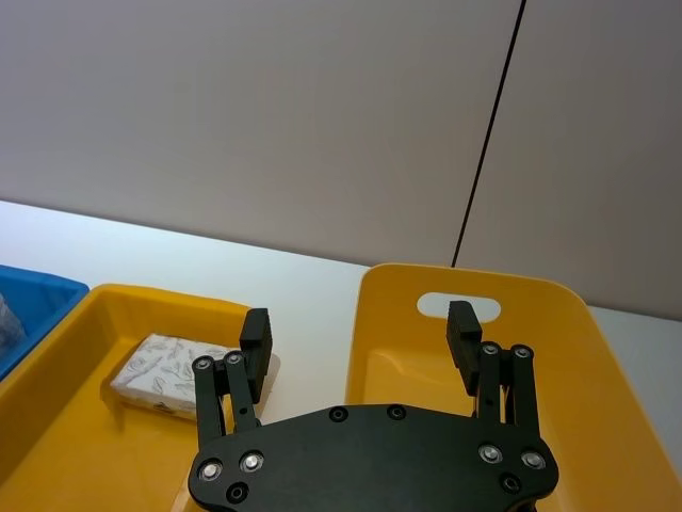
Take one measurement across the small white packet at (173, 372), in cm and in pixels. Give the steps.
Real size ~ 6.7 cm
Edges: (165, 412), (180, 338)
Size in pixels = sqrt((180 - 165)**2 + (412 - 338)**2) = 76 px
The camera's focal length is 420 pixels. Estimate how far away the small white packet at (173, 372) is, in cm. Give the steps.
Distance from the camera = focal length * real size / size in pixels = 420 * 6.7 / 76 = 37.0 cm
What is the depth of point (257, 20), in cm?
41.9
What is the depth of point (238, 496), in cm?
10.0
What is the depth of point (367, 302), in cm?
40.3
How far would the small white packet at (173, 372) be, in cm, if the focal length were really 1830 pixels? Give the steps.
Distance from the camera = focal length * real size / size in pixels = 1830 * 6.7 / 76 = 161.3 cm
